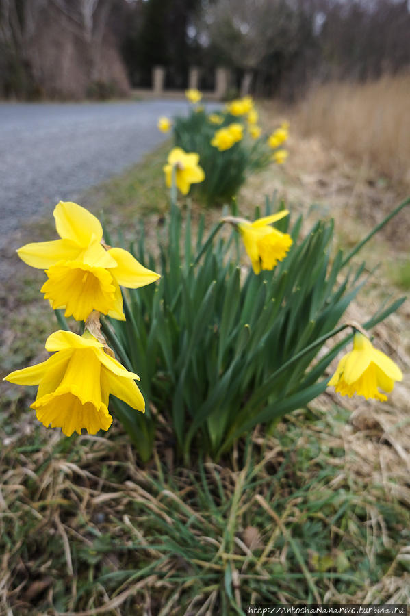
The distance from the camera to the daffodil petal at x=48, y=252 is 31.2 cm.
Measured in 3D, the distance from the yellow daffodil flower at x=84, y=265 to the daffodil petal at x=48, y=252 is 4.5 cm.
